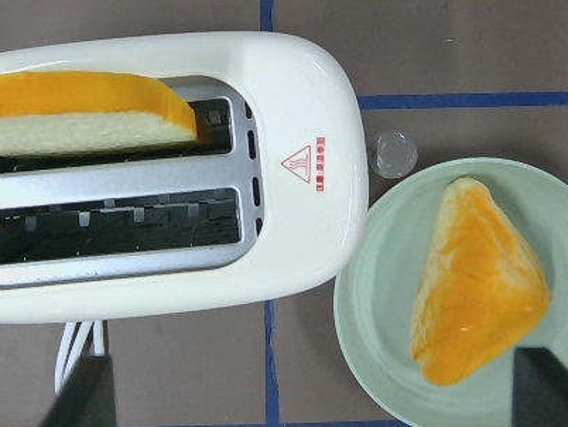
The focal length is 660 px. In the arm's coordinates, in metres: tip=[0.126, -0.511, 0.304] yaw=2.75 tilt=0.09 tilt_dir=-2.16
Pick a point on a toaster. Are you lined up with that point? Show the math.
Toaster: pixel (243, 215)
Going straight down, the gripper lands at: (282, 247)
Error right in the image ≈ -0.018 m
Error up in the image ≈ 0.014 m
Image right, in the arm's axes = (cos(yaw), sin(yaw)) = (cos(2.75), sin(2.75)) = (-0.924, 0.382)
Image up, in the arm's axes = (-sin(yaw), cos(yaw)) = (-0.382, -0.924)
Move = error right × image right + error up × image up = -0.018 × (-0.924, 0.382) + 0.014 × (-0.382, -0.924) = (0.011, -0.020) m
Goal = tip + move = (0.126, -0.511) + (0.011, -0.020) = (0.137, -0.531) m
Length of the move = √(0.011² + (-0.020)²) = 0.023 m
Lined up (within 0.02 m)? 0.023 ≥ 0.02, so no
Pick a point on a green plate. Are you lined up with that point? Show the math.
Green plate: pixel (377, 286)
Going straight down, the gripper lands at: (282, 247)
Error right in the image ≈ 0.074 m
Error up in the image ≈ -0.064 m
Image right, in the arm's axes = (cos(yaw), sin(yaw)) = (cos(2.75), sin(2.75)) = (-0.924, 0.382)
Image up, in the arm's axes = (-sin(yaw), cos(yaw)) = (-0.382, -0.924)
Move = error right × image right + error up × image up = 0.074 × (-0.924, 0.382) + (-0.064) × (-0.382, -0.924) = (-0.044, 0.087) m
Goal = tip + move = (0.126, -0.511) + (-0.044, 0.087) = (0.082, -0.424) m
Length of the move = √((-0.044)² + 0.087²) = 0.097 m
Lined up (within 0.02 m)? 0.097 ≥ 0.02, so no
